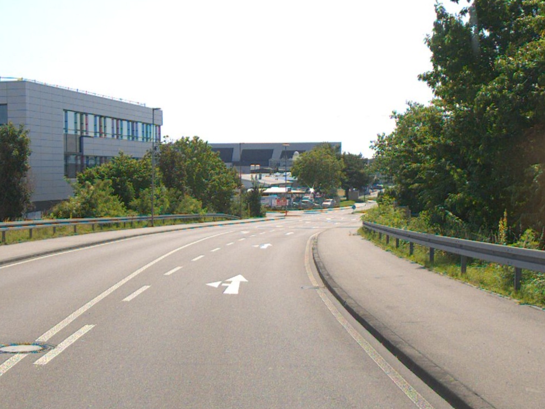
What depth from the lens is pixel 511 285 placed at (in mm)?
14934

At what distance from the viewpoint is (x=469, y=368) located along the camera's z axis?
8.03 metres

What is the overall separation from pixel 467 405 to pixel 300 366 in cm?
214

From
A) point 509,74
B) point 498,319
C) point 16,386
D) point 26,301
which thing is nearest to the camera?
point 16,386

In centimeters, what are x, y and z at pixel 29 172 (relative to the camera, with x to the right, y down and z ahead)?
(-1212, -153, 4394)

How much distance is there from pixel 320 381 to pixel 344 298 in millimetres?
6791

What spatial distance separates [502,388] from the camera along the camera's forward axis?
7148 millimetres

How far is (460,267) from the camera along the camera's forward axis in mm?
18958

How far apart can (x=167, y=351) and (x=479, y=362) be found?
3.21m

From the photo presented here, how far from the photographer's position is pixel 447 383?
24.8 feet

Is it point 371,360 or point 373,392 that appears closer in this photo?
point 373,392

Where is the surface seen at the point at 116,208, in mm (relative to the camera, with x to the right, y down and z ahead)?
(-9948, 208, 56285)

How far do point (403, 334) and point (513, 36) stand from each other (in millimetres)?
17118

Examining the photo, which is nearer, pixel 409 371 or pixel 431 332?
pixel 409 371

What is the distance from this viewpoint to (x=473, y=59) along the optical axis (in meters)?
24.9

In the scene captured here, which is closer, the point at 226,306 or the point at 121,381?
the point at 121,381

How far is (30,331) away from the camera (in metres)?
10.6

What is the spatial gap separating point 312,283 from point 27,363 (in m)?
10.7

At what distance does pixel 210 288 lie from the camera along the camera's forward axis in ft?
55.7

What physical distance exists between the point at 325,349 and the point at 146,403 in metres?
3.31

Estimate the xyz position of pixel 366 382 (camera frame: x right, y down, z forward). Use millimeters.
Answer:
(843, 1523, 8006)

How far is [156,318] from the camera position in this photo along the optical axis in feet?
40.0

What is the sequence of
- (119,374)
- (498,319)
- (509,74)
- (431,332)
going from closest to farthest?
(119,374) → (431,332) → (498,319) → (509,74)
